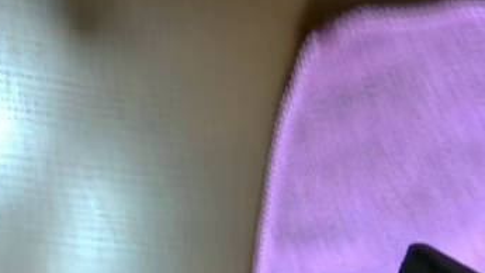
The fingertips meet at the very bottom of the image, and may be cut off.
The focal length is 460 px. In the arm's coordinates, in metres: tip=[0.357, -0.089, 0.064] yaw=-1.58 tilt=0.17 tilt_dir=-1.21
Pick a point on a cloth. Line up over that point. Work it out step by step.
Cloth: pixel (451, 147)
Spot straight below the gripper: (148, 117)
Gap right in the picture ≈ 0.125 m
Gap up in the picture ≈ -0.020 m
Picture right, in the arm's axes = (cos(yaw), sin(yaw)) = (cos(-1.58), sin(-1.58)) = (-0.009, -1.000)
Picture up, in the arm's axes = (-sin(yaw), cos(yaw)) = (1.000, -0.009)
Move = gap right · picture right + gap up · picture up = 0.125 · (-0.009, -1.000) + (-0.020) · (1.000, -0.009) = (-0.021, -0.125) m
New position = tip + move = (0.357, -0.089) + (-0.021, -0.125) = (0.336, -0.214) m
Distance to move = √((-0.021)² + (-0.125)²) = 0.127 m
Lined up before moving (within 0.02 m)? 0.127 ≥ 0.02, so no
